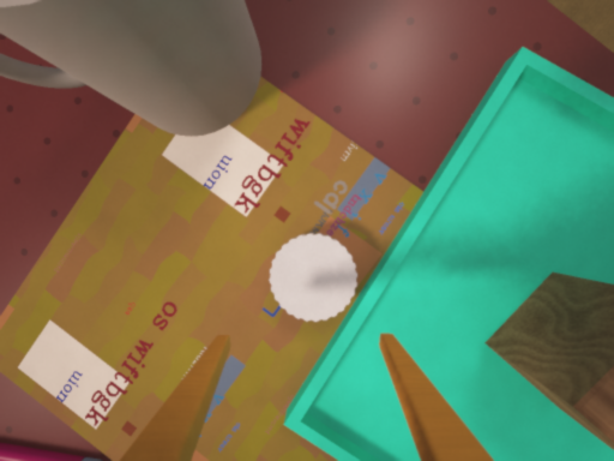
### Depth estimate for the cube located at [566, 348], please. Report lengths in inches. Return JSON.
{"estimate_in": 4.6}

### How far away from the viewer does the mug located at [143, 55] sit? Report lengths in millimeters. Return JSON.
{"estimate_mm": 93}

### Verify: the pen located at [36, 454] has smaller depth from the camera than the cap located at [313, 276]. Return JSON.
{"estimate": false}

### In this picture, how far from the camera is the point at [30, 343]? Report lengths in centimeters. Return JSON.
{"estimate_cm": 17.5}

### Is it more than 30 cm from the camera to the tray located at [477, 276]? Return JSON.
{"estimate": false}

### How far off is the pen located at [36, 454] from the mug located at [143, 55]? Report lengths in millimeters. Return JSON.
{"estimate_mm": 253}

